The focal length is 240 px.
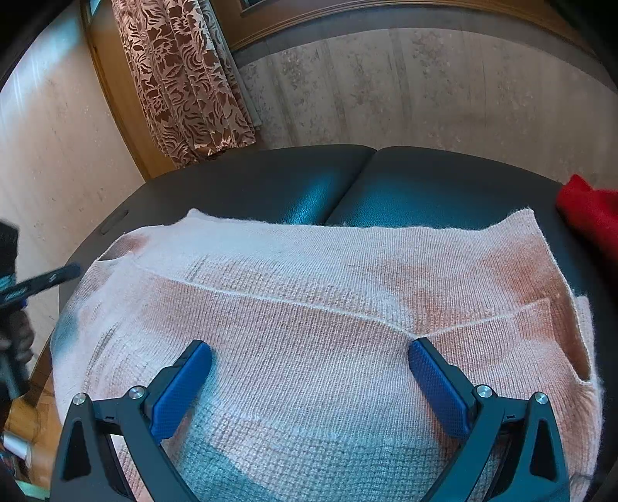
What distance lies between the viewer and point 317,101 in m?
0.53

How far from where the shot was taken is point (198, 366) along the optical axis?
0.10 m

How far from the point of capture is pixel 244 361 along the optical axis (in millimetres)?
121

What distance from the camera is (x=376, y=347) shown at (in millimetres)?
119

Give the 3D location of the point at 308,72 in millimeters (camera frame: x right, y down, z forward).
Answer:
(5, -506, 475)

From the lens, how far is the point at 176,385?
0.266ft

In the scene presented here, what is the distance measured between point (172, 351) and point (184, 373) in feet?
0.16

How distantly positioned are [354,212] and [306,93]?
1.691ft

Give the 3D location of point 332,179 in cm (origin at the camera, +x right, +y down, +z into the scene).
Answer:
(3.4, -10.9, 28.9)

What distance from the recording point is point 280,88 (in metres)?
0.54

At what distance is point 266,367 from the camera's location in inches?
4.65

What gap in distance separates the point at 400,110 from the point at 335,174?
0.35 m

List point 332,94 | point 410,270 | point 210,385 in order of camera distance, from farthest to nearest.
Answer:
point 332,94 > point 410,270 > point 210,385

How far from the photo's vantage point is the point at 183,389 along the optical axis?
86mm

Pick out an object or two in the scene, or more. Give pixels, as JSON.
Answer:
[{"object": "pale pink knitted sweater", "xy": [317, 309]}]

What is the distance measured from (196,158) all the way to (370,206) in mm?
738

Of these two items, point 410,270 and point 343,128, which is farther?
point 343,128

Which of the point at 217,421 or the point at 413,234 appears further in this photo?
the point at 413,234
